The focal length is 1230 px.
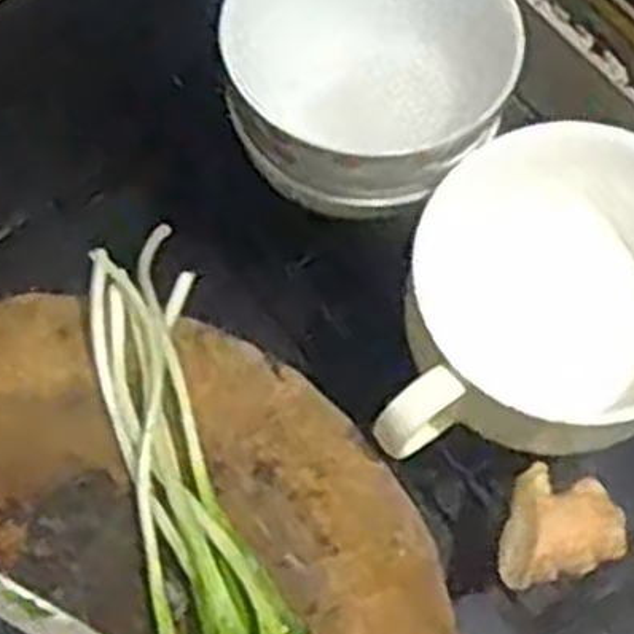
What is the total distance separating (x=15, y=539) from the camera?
0.566 m

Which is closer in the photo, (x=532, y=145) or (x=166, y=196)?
(x=532, y=145)

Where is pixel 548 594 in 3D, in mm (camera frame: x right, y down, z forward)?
(122, 149, 668)

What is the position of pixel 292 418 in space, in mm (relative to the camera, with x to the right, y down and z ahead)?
(-13, 50, 610)

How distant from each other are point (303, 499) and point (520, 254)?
157 millimetres

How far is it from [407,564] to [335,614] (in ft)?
0.142

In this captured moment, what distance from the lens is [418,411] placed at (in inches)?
22.32

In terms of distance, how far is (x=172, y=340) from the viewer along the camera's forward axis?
2.016 feet

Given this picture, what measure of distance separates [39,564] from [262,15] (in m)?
0.289

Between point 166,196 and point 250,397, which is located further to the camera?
point 166,196

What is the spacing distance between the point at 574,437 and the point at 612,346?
55mm

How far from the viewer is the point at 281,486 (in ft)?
1.956

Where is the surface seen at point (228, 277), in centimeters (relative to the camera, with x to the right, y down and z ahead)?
(-5.0, -2.1, 68.5)

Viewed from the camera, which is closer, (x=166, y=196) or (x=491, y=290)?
(x=491, y=290)

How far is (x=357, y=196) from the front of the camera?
1.964 feet

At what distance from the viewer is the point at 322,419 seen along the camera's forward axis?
24.10 inches

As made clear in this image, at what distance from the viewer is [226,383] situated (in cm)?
61.5

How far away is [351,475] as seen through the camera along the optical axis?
604mm

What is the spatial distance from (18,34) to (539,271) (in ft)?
1.241

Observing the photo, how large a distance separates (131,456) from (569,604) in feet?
0.829

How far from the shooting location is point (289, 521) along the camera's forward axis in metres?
0.591
